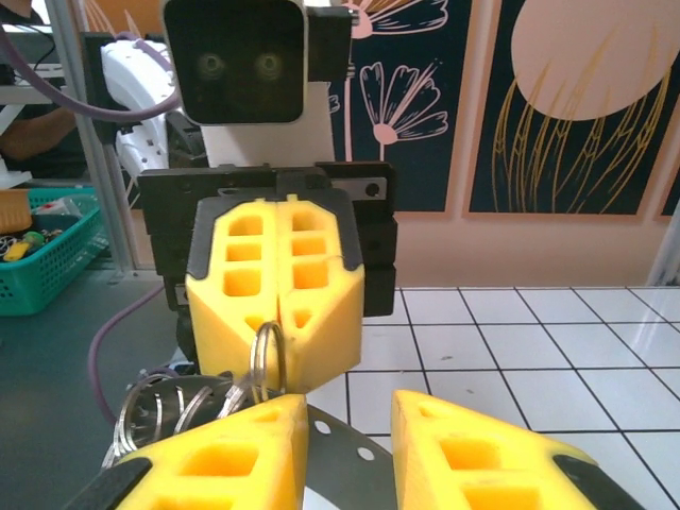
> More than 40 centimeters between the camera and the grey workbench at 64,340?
yes
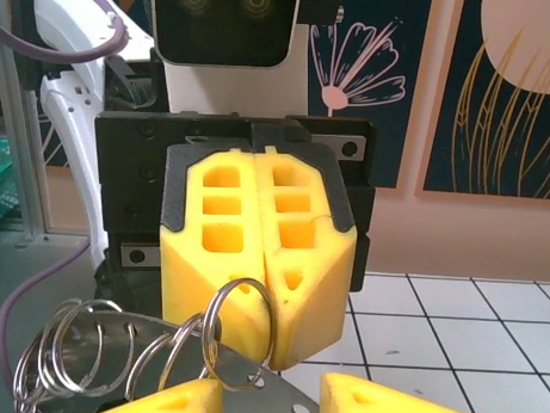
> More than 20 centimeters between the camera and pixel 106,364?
no
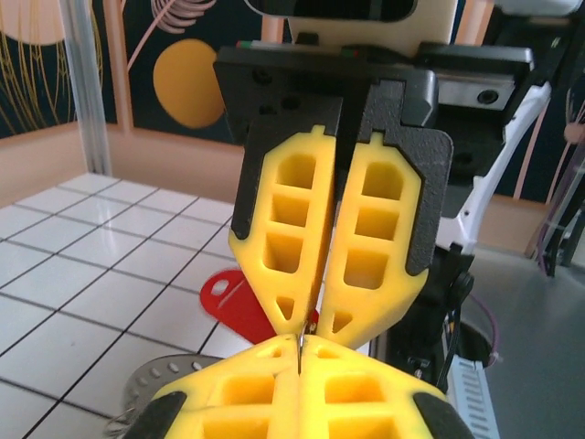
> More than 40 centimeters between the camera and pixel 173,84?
yes
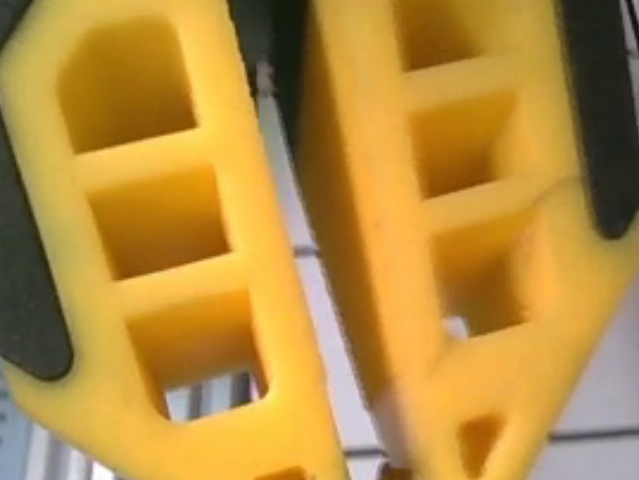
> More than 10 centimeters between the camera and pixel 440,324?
no
